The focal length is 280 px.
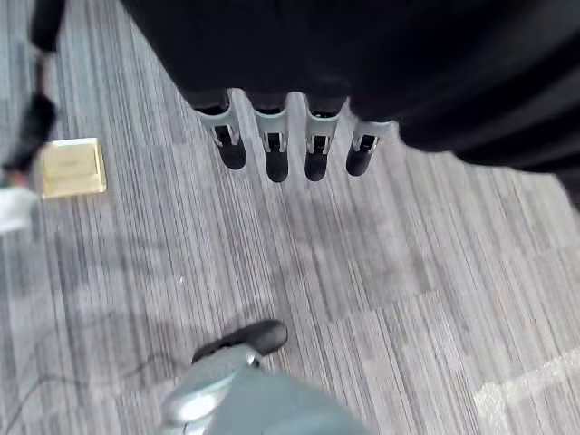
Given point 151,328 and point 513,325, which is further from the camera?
point 513,325

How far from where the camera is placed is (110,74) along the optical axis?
0.61m

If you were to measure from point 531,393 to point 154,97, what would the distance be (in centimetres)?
116.0

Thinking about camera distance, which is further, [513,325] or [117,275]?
[513,325]

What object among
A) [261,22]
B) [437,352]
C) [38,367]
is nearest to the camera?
[261,22]

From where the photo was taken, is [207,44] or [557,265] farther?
[557,265]

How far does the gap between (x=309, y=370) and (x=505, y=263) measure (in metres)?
0.61

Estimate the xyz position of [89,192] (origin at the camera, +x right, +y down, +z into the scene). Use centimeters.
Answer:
(-41.1, -8.3, 56.3)

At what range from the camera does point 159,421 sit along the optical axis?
524 mm

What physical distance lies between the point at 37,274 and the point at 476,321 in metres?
0.96

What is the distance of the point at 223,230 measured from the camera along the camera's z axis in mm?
612

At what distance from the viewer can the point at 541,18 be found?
4.4cm

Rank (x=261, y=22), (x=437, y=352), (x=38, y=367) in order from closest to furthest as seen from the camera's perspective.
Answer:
(x=261, y=22) < (x=38, y=367) < (x=437, y=352)

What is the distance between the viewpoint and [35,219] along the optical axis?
21.10 inches

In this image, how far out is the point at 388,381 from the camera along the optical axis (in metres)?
0.64

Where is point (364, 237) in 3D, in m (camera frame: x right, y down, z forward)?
(0.169, 0.009, 0.691)

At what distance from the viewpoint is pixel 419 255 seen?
2.357ft

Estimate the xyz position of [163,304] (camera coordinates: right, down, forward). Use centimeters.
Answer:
(-26.2, 13.8, 56.0)

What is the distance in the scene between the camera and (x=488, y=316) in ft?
2.38

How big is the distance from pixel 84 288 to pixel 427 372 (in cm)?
74.9

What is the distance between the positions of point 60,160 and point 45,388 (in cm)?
42.3

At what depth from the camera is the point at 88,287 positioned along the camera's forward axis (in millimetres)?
536

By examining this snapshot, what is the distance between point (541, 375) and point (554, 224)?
1.434ft
